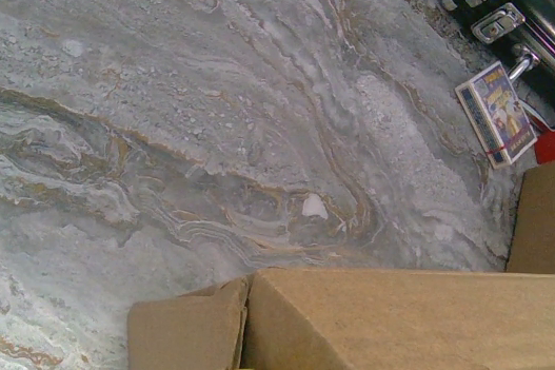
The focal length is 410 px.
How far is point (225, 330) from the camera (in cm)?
9.9
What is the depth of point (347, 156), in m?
0.32
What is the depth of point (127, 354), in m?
0.23
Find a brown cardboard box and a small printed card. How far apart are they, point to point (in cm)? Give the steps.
Brown cardboard box: pixel (345, 345), depth ≈ 7.4 cm
Small printed card: pixel (488, 97), depth ≈ 38.2 cm
Difference in the image plane ≈ 23.7 cm
Depth difference = 38.2 - 7.4 = 30.8 cm
Distance = √(difference in the image plane² + depth difference²) = √(23.7² + 30.8²) = 38.9 cm
